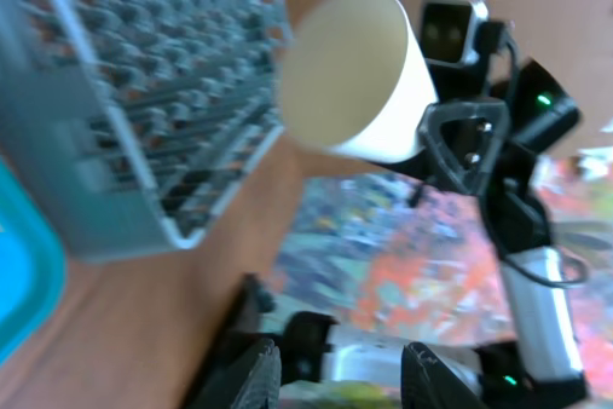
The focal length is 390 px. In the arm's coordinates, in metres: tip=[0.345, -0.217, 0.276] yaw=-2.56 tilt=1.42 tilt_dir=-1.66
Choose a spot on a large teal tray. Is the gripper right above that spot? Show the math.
Large teal tray: at (9, 261)
Going straight down, the gripper lands: left of the picture
Error right in the picture ~ 0.113 m
Error up in the picture ~ 0.081 m
Picture right, in the arm's axes = (cos(yaw), sin(yaw)) = (cos(-2.56), sin(-2.56)) = (-0.836, -0.549)
Picture up, in the arm's axes = (-sin(yaw), cos(yaw)) = (0.549, -0.836)
Move = error right * picture right + error up * picture up = 0.113 * (-0.836, -0.549) + 0.081 * (0.549, -0.836) = (-0.050, -0.130) m
Goal = tip + move = (0.345, -0.217) + (-0.050, -0.130) = (0.295, -0.347) m
Length of the move = sqrt((-0.050)**2 + (-0.130)**2) = 0.139 m
Lined up (within 0.02 m)? 0.139 >= 0.02, so no
